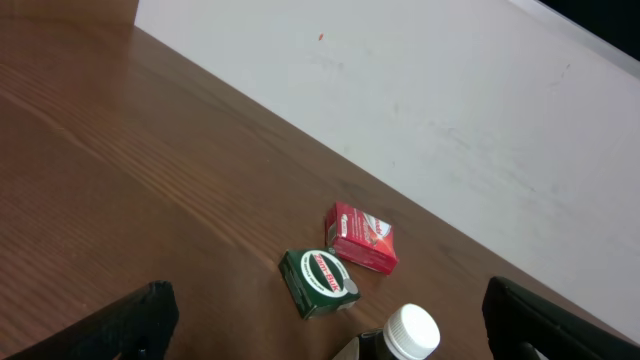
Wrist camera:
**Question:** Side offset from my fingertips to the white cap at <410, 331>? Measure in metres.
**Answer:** right by 0.052 metres

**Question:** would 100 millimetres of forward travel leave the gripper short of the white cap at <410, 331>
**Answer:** no

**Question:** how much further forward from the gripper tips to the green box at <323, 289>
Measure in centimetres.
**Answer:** 15.5 centimetres

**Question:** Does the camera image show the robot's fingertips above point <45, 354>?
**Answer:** yes

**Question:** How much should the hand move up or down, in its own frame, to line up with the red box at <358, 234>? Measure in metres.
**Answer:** down by 0.154 metres

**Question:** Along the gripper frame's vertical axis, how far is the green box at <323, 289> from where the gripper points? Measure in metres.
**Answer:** down by 0.151 metres

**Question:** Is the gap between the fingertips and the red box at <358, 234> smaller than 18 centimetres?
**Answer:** no

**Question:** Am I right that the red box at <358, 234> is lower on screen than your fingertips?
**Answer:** no

